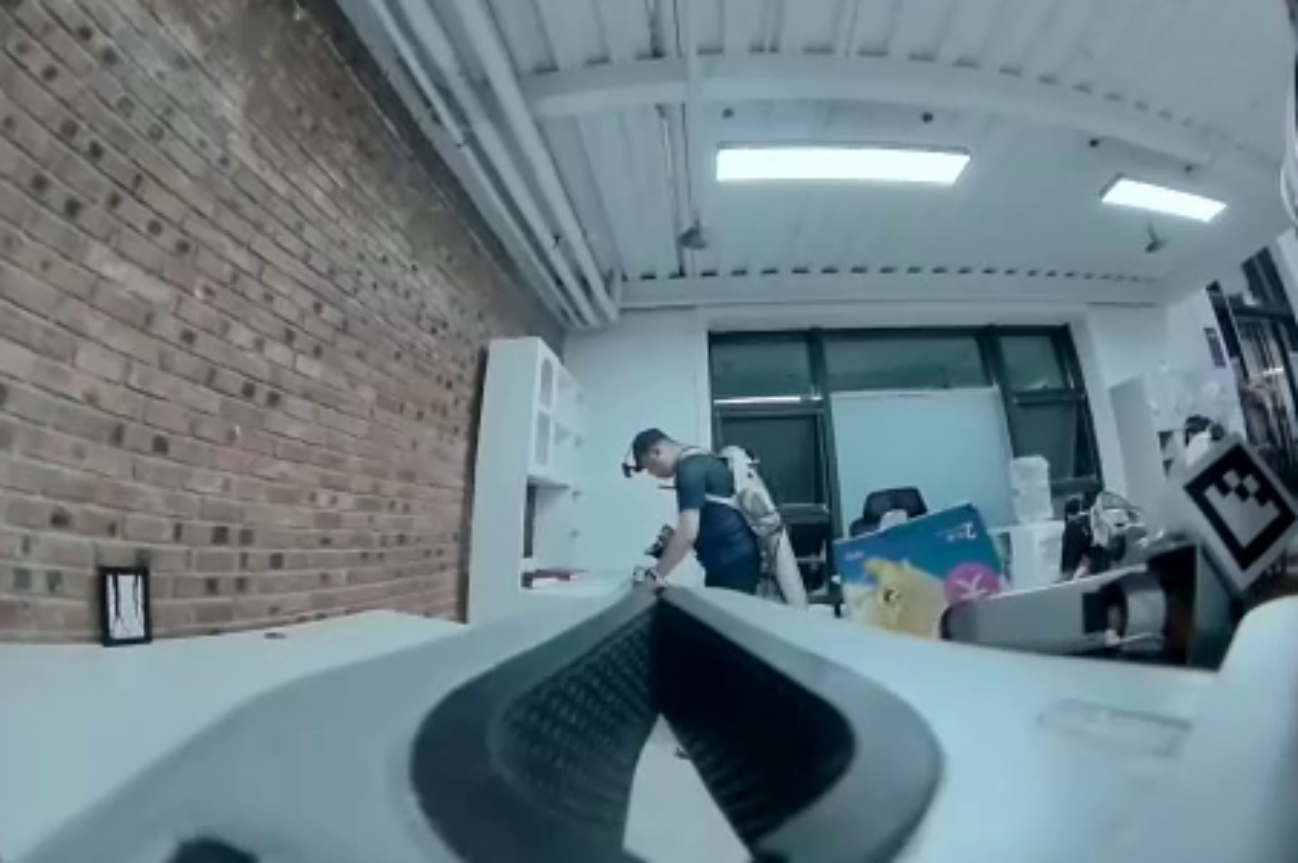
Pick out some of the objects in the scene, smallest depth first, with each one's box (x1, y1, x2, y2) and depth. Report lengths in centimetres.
- yellow plush toy: [852, 558, 947, 639]; 19.4 cm
- fluorescent ceiling light: [717, 147, 970, 187]; 170.7 cm
- white shelf: [469, 337, 584, 621]; 190.1 cm
- white plastic container: [1010, 457, 1053, 524]; 262.6 cm

